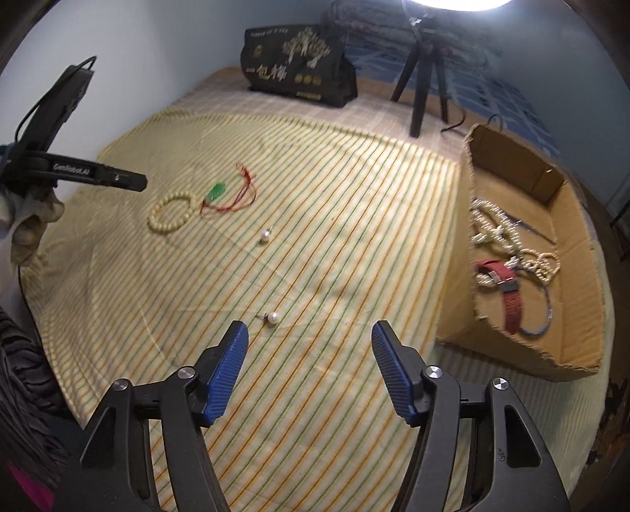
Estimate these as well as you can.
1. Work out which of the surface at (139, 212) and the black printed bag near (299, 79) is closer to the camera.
The surface at (139, 212)
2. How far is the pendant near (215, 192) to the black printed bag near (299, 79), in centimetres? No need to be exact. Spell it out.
Twenty-six centimetres
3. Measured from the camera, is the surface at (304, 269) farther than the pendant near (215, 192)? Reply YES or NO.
NO
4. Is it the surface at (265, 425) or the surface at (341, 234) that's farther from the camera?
The surface at (341, 234)
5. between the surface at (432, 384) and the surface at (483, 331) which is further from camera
The surface at (483, 331)
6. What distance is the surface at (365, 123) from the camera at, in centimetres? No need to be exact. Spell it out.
Thirty-one centimetres
